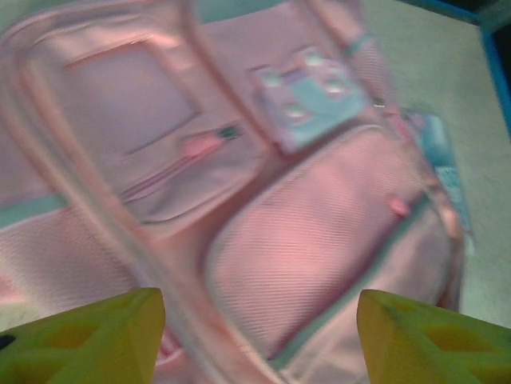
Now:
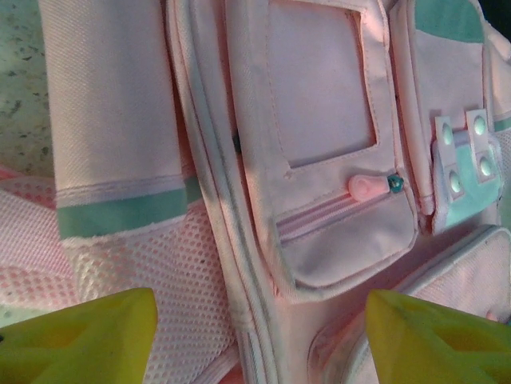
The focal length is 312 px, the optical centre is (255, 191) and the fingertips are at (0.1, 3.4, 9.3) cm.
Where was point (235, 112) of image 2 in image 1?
[65, 140]
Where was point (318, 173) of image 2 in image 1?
[153, 150]
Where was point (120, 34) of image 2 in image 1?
out of view
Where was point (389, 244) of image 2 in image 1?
[229, 175]
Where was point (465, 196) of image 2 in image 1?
[314, 116]
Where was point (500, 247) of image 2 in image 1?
[374, 141]
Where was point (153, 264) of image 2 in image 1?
[37, 246]
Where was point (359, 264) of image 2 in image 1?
[202, 196]
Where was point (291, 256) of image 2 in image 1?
[137, 207]
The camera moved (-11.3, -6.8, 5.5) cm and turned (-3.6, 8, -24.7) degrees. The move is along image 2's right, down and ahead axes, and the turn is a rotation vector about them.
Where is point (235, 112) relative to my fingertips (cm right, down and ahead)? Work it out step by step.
In image 1: (65, 140)
Lens distortion: small
Corrected for the turn = (65, 140) rotated by (3.6, -8, 24.7) degrees = (45, 20)
Parallax in x = 45 − 235 = -190 px
Pixels from centre = 45 − 255 = -210 px
Depth = (focal length × move right − pixels from centre × move ahead) / parallax = (312 × (-11.3) − (-210) × 5.5) / (-190) = (-3525.6 − (-1155)) / (-190) = -2370.6 / (-190) = 12.5 cm
Right of the camera = (x − centre x) × depth / focal length = (235 − 255) × 12.5 / 312 = -0.8 cm
Down from the camera = (y − centre y) × depth / focal length = (112 − 191) × 12.5 / 312 = -3.2 cm
Offset = (right, down, depth) − fingertips = (-0.8, -3.2, 12.5) − (0.1, 3.4, 9.3) = (-0.9, -6.6, 3.2) cm
Between the fingers? no
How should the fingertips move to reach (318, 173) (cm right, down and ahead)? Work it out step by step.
In image 1: (153, 150)
Lens distortion: small
Corrected for the turn = (153, 150) rotated by (3.6, -8, 24.7) degrees = (135, 76)
Parallax in x = 135 − 318 = -183 px
Pixels from centre = 135 − 255 = -120 px
Depth = (focal length × move right − pixels from centre × move ahead) / parallax = (312 × (-11.3) − (-120) × 5.5) / (-183) = (-3525.6 − (-660)) / (-183) = -2865.6 / (-183) = 15.7 cm
Right of the camera = (x − centre x) × depth / focal length = (318 − 255) × 15.7 / 312 = 3.2 cm
Down from the camera = (y − centre y) × depth / focal length = (173 − 191) × 15.7 / 312 = -0.9 cm
Offset = (right, down, depth) − fingertips = (3.2, -0.9, 15.7) − (0.1, 3.4, 9.3) = (3.1, -4.3, 6.4) cm
Between the fingers? no
